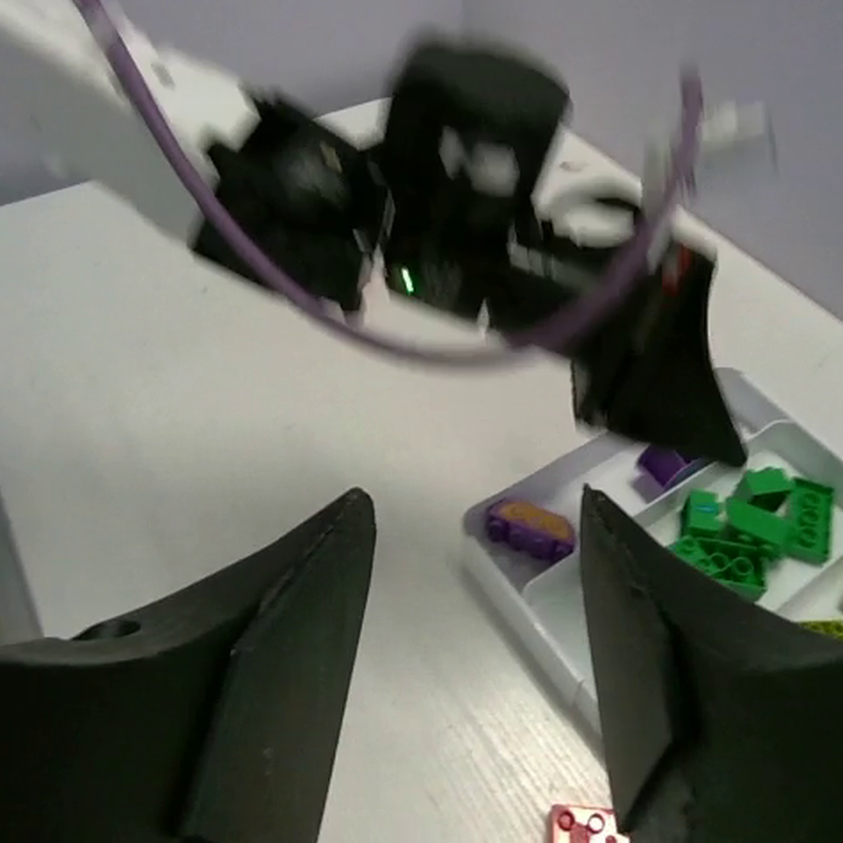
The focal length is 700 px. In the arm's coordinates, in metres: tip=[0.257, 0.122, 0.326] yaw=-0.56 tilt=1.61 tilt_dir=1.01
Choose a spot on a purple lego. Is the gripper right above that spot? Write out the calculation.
Purple lego: at (519, 524)
Where the gripper would land: (463, 828)
Gap right in the picture ≈ 0.030 m
Gap up in the picture ≈ 0.177 m
Picture right, in the arm's axes = (cos(yaw), sin(yaw)) = (cos(-0.56), sin(-0.56)) = (0.847, -0.531)
Picture up, in the arm's axes = (-sin(yaw), cos(yaw)) = (0.531, 0.847)
Move = gap right * picture right + gap up * picture up = 0.030 * (0.847, -0.531) + 0.177 * (0.531, 0.847) = (0.119, 0.134) m
Target = tip + move = (0.257, 0.122) + (0.119, 0.134) = (0.376, 0.256) m
Length of the move = sqrt(0.119^2 + 0.134^2) = 0.179 m
Lined up (within 0.02 m)? 0.179 >= 0.02, so no
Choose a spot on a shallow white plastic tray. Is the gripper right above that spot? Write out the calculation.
Shallow white plastic tray: at (535, 595)
Where the gripper would land: (463, 828)
Gap right in the picture ≈ 0.041 m
Gap up in the picture ≈ 0.134 m
Picture right, in the arm's axes = (cos(yaw), sin(yaw)) = (cos(-0.56), sin(-0.56)) = (0.847, -0.531)
Picture up, in the arm's axes = (-sin(yaw), cos(yaw)) = (0.531, 0.847)
Move = gap right * picture right + gap up * picture up = 0.041 * (0.847, -0.531) + 0.134 * (0.531, 0.847) = (0.106, 0.092) m
Target = tip + move = (0.257, 0.122) + (0.106, 0.092) = (0.363, 0.214) m
Length of the move = sqrt(0.106^2 + 0.092^2) = 0.140 m
Lined up (within 0.02 m)? 0.140 >= 0.02, so no
